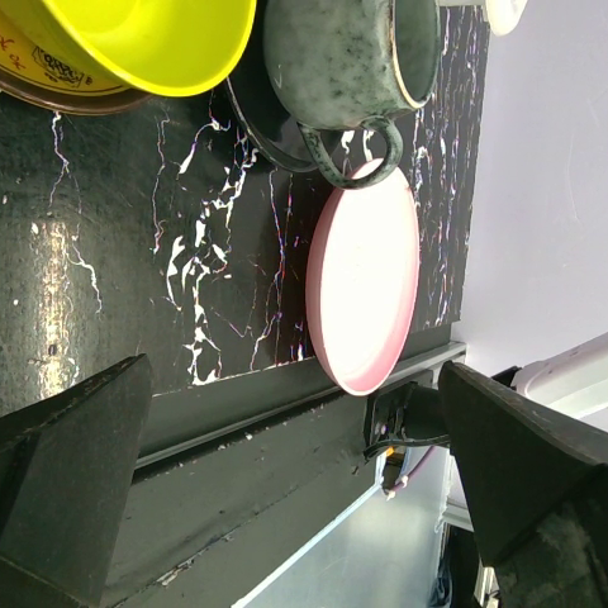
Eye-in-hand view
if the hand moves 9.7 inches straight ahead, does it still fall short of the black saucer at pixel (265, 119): no
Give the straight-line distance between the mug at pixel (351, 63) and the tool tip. 7.0 inches
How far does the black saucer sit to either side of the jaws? left 0.9 inches
